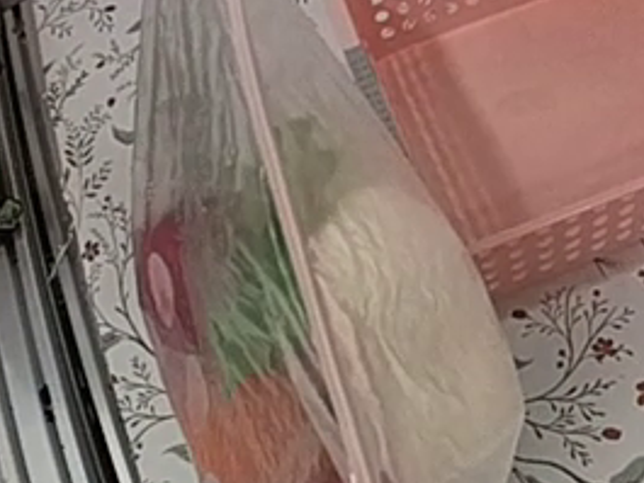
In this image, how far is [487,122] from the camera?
499mm

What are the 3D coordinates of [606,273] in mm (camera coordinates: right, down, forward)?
(155, 17, 436)

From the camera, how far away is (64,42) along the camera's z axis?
654mm

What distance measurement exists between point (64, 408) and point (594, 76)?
39.0 cm

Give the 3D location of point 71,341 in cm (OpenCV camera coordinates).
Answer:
(-16.2, 6.3, 51.7)

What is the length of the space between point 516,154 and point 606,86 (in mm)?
75

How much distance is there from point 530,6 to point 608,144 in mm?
122

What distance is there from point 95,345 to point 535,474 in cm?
28.0

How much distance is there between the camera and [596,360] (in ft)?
1.36

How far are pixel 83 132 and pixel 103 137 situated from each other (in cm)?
2.0

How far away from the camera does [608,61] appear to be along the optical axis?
494 mm

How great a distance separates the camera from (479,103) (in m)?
0.51

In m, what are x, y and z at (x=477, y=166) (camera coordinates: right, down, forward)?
(0.092, -0.045, 0.486)

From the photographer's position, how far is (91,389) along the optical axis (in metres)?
0.50

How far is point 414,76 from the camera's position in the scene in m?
0.53

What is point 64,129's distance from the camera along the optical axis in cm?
60.6

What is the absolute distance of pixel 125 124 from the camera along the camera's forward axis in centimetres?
58.8

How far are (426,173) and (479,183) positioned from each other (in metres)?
0.03
